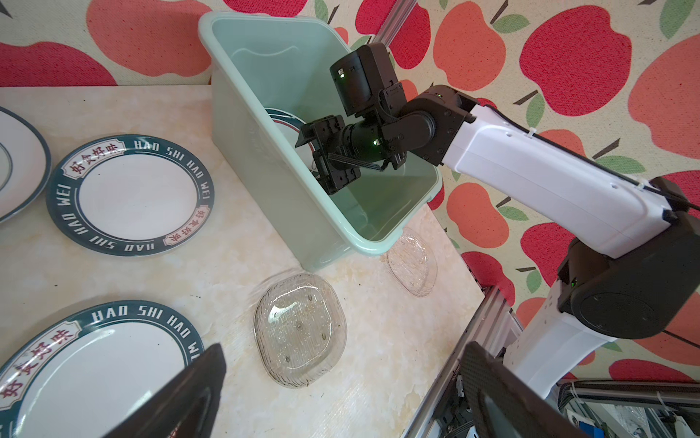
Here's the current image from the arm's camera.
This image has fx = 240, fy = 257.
the move, not forward, that aims the claw at the white plate at 84,375? (in inches) A rough figure will do. Number only. Count right and down as positive. Answer: -11, +7
How much farther forward along the gripper's pointing direction is the white plate at 84,375 than the fingertips? (in inches) A rough figure will do. Number only. Answer: 4
